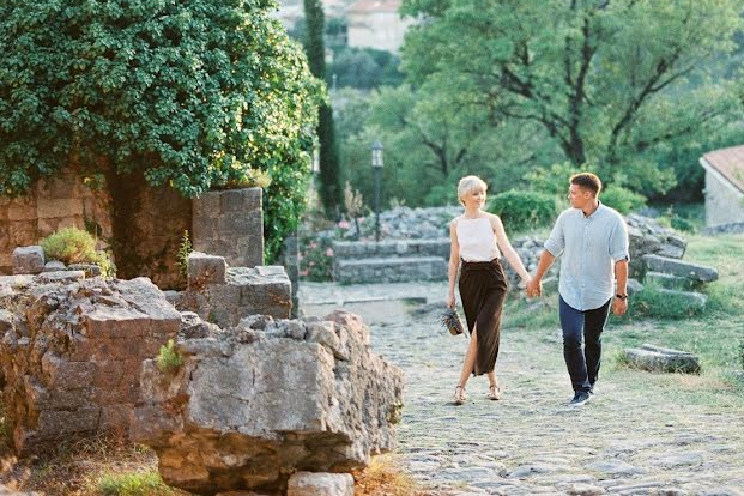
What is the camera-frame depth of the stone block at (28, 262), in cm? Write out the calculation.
Edges: (11, 260), (45, 260)
Actual span across the line of sight ≈ 30.0 cm
Apparent span = 45 - 11 = 34 px
Focal length ≈ 1130 px
Depth = focal length * actual span / apparent span = 1130 * 30.0 / 34 = 997.1 cm
